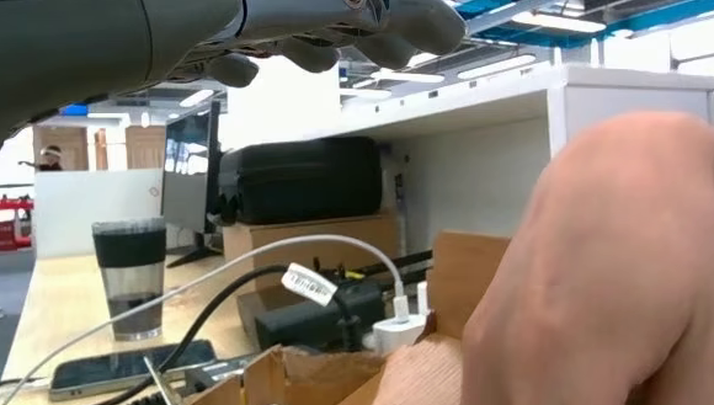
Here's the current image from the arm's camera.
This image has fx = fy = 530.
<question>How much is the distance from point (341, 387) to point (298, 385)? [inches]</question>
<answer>1.0 inches</answer>
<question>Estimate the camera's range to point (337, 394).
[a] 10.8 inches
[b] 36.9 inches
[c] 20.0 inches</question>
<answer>[a]</answer>
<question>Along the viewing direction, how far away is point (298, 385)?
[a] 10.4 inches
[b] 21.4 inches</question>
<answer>[a]</answer>
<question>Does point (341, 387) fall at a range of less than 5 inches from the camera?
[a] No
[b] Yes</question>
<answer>[a]</answer>
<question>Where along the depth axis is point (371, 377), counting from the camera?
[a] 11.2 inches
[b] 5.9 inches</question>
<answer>[a]</answer>
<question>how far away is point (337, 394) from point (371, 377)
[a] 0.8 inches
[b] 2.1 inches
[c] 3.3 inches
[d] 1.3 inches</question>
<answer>[a]</answer>
